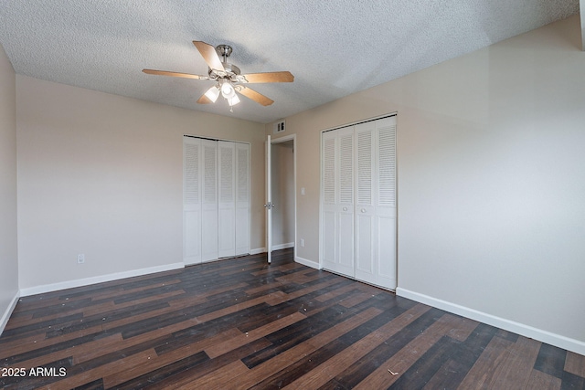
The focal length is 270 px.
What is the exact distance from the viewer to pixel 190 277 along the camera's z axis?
3732mm

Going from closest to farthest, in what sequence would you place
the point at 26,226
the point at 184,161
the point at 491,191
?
the point at 491,191, the point at 26,226, the point at 184,161

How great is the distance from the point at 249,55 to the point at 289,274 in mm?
2823

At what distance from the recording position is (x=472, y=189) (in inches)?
99.8

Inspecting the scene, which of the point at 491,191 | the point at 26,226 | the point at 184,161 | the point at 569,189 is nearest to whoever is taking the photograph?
the point at 569,189

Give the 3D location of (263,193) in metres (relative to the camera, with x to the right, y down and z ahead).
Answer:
(-0.56, -0.04, 5.24)

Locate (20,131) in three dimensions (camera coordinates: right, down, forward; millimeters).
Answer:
(-3055, -719, 3004)

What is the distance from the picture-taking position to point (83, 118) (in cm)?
338

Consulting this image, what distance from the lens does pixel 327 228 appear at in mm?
4051

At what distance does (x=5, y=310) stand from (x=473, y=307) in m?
4.31

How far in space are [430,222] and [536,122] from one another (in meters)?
1.21

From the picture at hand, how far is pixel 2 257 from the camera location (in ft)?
7.74

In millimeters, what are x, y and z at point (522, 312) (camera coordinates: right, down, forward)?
(1951, 1001, 2270)

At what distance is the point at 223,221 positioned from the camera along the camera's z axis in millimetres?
4707

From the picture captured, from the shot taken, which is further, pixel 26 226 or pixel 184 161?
pixel 184 161

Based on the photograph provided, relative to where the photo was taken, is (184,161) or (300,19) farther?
(184,161)

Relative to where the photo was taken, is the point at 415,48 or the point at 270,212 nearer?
the point at 415,48

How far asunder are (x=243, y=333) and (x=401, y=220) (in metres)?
2.06

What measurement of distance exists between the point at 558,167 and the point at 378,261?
1.92m

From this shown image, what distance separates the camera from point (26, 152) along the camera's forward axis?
9.98 feet

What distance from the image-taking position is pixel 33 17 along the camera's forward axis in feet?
6.63

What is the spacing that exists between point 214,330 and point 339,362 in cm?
110

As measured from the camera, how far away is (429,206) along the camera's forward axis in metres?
2.85
